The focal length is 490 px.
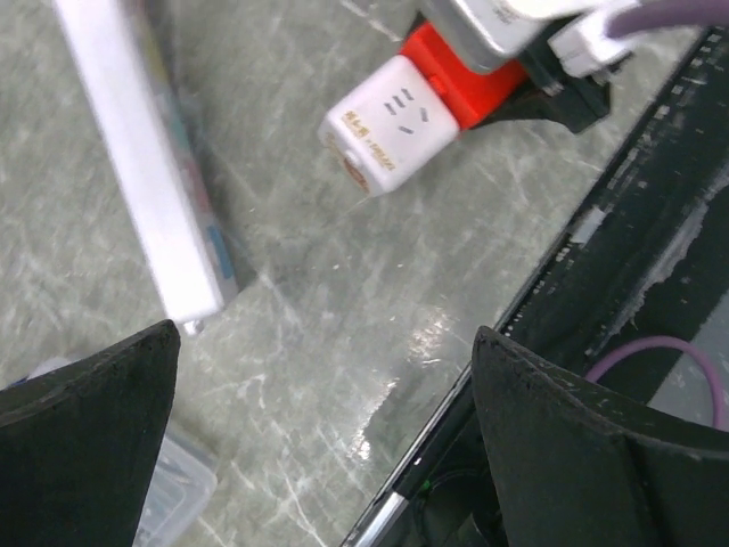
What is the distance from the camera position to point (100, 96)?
0.796 ft

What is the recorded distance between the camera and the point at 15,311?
324 mm

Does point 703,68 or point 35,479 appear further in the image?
point 703,68

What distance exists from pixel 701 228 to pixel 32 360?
478mm

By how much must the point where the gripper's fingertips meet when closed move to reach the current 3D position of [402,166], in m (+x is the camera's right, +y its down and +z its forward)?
(0.033, -0.078, 0.128)

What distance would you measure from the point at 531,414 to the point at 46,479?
9.1 cm

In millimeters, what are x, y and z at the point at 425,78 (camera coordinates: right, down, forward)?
(34, -109, 277)

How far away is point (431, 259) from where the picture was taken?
1.134ft

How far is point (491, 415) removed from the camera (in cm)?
12.8

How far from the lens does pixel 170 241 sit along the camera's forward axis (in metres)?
0.252

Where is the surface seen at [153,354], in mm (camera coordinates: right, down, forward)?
(-55, 21, 125)

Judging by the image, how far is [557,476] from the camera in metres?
0.090

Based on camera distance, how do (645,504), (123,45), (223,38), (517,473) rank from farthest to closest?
(223,38) → (123,45) → (517,473) → (645,504)

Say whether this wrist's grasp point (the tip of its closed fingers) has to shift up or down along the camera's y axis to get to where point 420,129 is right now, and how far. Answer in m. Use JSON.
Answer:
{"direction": "up", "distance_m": 0.099}

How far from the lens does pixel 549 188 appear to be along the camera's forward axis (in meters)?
0.348

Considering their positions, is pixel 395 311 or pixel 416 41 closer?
pixel 416 41

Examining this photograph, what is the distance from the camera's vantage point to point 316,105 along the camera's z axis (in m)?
0.329

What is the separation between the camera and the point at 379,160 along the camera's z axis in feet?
0.896

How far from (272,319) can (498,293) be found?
160 millimetres

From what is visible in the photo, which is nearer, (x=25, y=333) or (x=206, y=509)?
(x=25, y=333)

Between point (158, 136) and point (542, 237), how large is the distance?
257 millimetres

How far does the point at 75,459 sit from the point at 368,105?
228mm

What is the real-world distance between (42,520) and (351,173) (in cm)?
26.8

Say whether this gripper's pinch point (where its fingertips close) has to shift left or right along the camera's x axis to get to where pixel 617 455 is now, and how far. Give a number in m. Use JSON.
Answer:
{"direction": "right", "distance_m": 0.048}

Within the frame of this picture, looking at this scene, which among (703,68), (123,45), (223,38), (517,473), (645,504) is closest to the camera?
(645,504)

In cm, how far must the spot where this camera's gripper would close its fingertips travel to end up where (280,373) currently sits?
20.8

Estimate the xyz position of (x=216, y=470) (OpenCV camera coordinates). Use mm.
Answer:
(-106, 141, 346)
